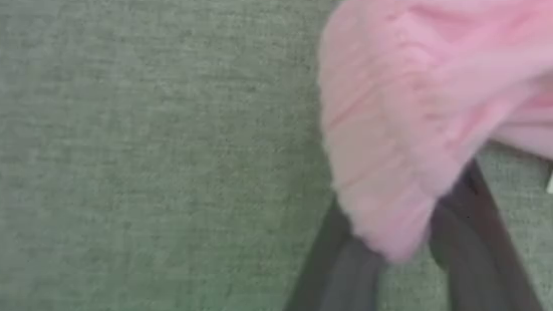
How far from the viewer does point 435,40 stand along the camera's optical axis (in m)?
0.09

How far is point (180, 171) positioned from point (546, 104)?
0.08 m

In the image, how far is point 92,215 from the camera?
0.390ft

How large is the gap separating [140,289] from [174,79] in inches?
1.82

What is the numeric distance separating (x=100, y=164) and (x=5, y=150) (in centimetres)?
2.0

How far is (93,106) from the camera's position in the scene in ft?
0.40

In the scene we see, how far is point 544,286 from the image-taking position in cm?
11.0

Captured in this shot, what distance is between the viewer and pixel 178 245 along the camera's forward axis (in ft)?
0.38

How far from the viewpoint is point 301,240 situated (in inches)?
4.53

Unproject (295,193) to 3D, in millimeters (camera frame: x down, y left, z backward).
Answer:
(8, -4, -116)

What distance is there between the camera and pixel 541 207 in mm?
112

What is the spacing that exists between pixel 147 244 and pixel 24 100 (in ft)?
0.14

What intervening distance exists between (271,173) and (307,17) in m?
0.04

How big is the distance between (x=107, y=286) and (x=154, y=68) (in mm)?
48

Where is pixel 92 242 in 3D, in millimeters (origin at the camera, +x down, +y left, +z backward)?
(18, 38, -118)

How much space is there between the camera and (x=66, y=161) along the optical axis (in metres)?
0.12

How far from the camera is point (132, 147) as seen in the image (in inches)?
4.72

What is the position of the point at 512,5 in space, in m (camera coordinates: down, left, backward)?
(-0.031, -0.049, -0.094)
